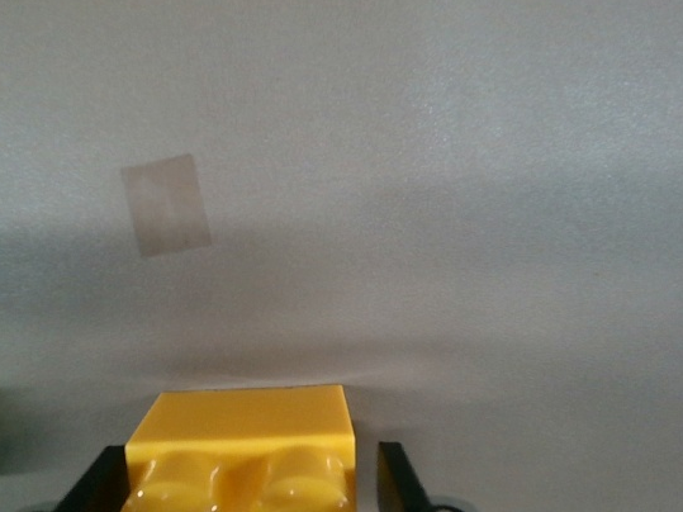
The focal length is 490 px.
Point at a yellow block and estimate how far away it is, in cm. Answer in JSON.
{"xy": [252, 465], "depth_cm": 13.1}
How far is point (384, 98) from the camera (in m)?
0.15
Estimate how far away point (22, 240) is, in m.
0.16
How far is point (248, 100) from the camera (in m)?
0.15
